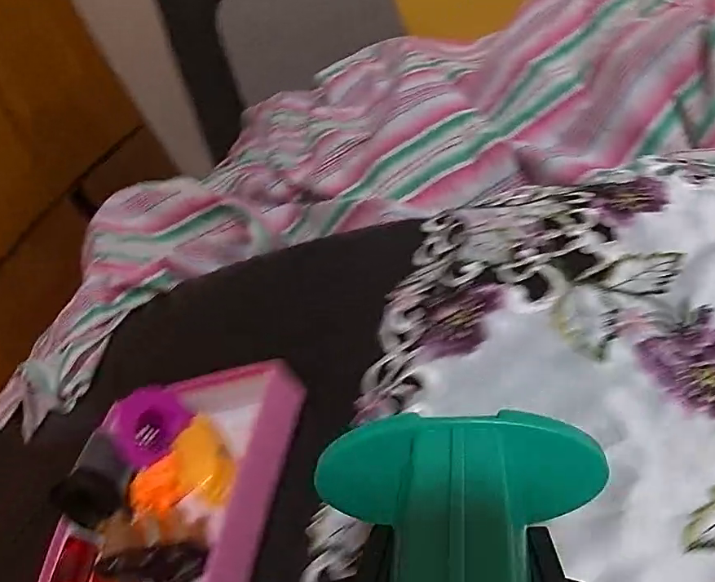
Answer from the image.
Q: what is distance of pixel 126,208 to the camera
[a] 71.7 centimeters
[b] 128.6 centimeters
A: [a] 71.7 centimeters
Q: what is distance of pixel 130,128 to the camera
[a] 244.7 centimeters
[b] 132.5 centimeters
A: [b] 132.5 centimeters
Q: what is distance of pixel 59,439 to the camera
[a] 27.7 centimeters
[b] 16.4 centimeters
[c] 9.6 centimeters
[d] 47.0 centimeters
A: [d] 47.0 centimeters
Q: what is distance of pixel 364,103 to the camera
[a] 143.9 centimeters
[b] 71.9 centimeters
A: [b] 71.9 centimeters
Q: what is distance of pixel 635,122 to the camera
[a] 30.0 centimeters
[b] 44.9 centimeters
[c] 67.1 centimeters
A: [b] 44.9 centimeters
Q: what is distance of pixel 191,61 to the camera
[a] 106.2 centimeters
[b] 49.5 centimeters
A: [a] 106.2 centimeters
